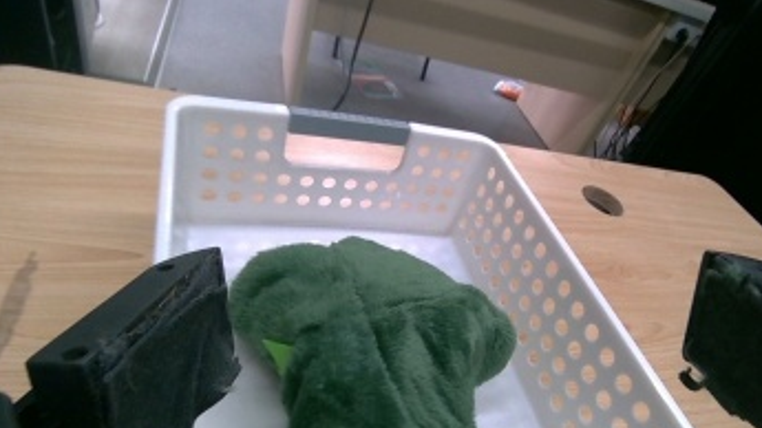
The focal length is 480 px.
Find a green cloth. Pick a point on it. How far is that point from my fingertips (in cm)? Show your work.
Where the fingertips would meet: at (449, 292), depth: about 11.4 cm
Green cloth: at (400, 336), depth: about 20.8 cm
Forward = object depth - fingertip depth = 20.8 - 11.4 = 9.4 cm
Right of the fingertips: about -1.3 cm
Down from the fingertips: about 2.5 cm
Total distance = sqrt(forward^2 + right^2 + down^2) = sqrt(9.4^2 + (-1.3)^2 + 2.5^2) = 9.8 cm
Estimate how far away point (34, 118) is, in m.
0.332
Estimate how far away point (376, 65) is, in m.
2.196
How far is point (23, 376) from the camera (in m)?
0.215
